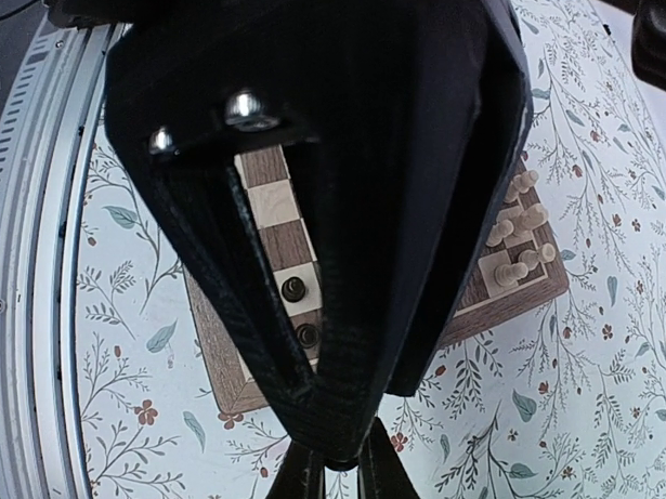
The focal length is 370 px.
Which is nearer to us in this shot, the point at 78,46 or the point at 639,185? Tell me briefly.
The point at 78,46 is the nearer one.

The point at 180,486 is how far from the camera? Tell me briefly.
21.5 cm.

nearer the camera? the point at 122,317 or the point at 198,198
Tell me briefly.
Pretty sure it's the point at 198,198.

